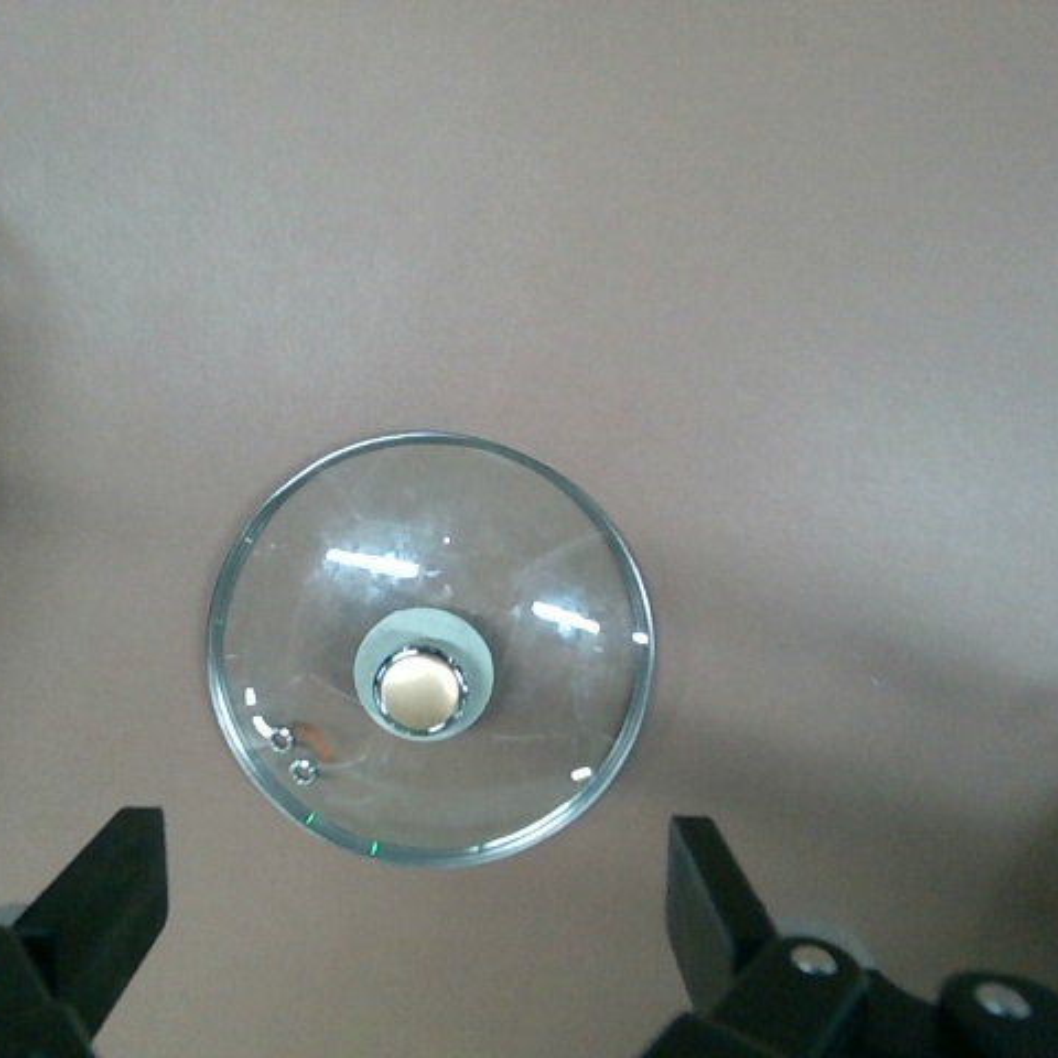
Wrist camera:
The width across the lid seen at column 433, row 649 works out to 23.9 cm.
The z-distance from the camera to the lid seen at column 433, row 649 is 41.7 cm.
